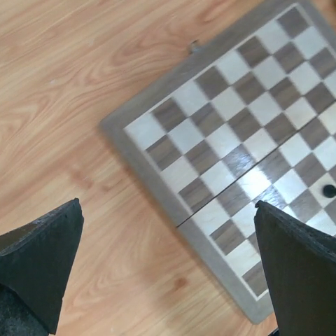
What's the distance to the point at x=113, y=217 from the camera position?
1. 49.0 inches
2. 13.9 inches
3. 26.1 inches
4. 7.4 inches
2
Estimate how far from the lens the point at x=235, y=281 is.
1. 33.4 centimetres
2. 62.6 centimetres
1
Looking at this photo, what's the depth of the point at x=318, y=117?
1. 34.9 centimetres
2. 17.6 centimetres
1
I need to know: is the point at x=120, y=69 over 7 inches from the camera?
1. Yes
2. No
1
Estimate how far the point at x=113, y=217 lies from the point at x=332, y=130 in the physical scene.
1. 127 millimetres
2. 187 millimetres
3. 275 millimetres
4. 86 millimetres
3
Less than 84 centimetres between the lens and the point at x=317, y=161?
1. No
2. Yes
2
